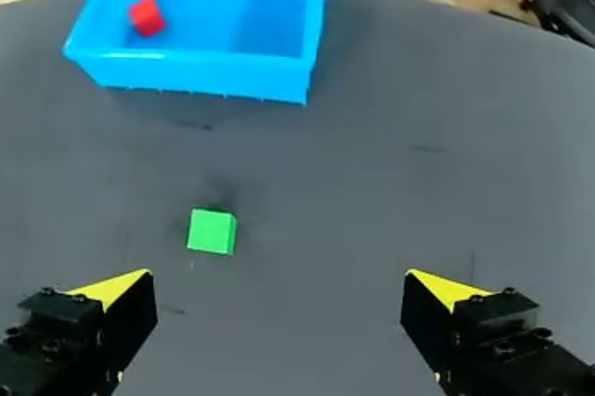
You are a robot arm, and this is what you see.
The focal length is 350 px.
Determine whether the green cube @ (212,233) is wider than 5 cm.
no
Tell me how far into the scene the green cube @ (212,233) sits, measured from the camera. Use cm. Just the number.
23.9
